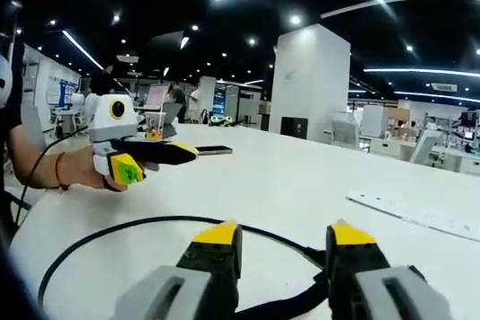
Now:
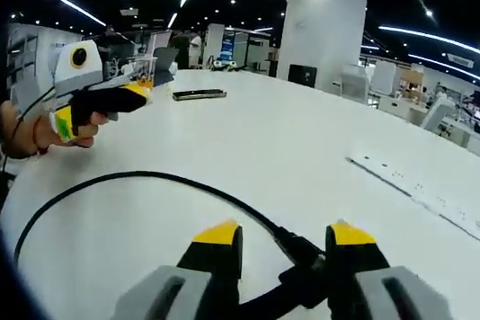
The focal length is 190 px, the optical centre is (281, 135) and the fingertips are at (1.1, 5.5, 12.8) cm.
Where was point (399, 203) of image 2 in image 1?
[393, 225]
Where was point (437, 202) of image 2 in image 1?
[426, 218]
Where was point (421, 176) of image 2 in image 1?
[411, 202]
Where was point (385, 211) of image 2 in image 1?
[383, 230]
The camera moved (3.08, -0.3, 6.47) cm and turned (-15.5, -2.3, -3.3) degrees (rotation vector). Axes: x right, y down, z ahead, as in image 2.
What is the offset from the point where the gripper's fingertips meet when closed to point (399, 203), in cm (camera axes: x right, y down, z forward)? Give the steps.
In image 1: (393, 225)
Lens distortion: too large to triangulate
Depth ≈ 19.2 cm
Right of the camera ≈ 14.7 cm
Down from the camera ≈ 8.5 cm
Offset = (right, down, depth) - fingertips = (14.7, 8.5, 19.2) - (1.1, 5.5, 12.8) = (13.6, 3.0, 6.4) cm
Between the fingers? no
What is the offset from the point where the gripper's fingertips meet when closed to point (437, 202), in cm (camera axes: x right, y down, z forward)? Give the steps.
In image 1: (426, 218)
Lens distortion: too large to triangulate
Depth ≈ 19.0 cm
Right of the camera ≈ 22.4 cm
Down from the camera ≈ 9.6 cm
Offset = (right, down, depth) - fingertips = (22.4, 9.6, 19.0) - (1.1, 5.5, 12.8) = (21.3, 4.1, 6.2) cm
Between the fingers? no
